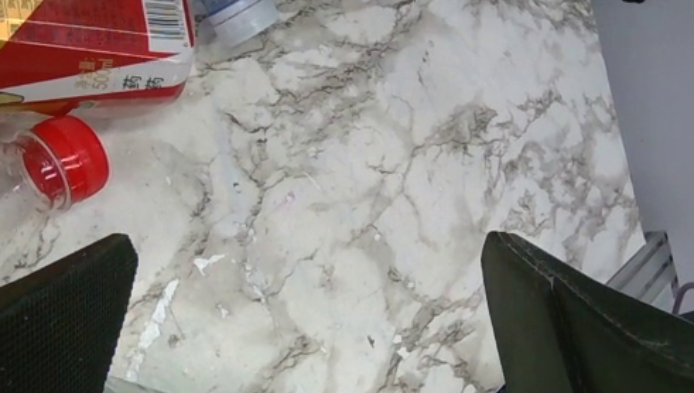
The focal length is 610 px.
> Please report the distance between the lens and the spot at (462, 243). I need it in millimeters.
Depth: 471 mm.
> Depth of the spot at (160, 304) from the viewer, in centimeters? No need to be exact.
Looks like 28 cm.
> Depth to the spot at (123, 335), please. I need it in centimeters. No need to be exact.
Estimated at 27 cm.
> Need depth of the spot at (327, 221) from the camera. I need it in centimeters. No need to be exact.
37 cm.
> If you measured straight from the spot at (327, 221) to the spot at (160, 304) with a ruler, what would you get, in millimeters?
It's about 118 mm.
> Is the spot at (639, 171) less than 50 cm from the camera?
no
